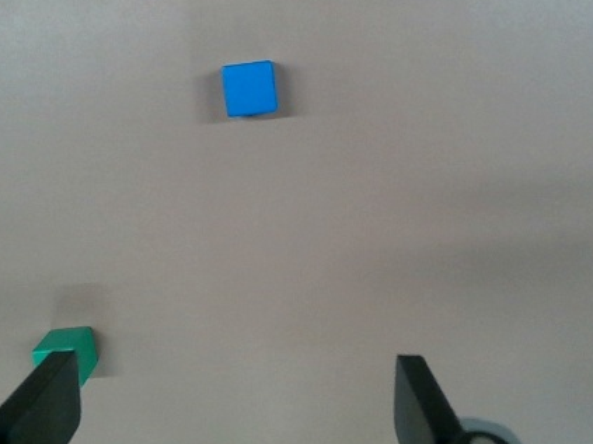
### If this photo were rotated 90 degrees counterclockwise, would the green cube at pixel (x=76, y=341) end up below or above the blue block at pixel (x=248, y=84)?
below

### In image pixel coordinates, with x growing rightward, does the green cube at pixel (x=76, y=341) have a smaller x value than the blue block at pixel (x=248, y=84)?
yes

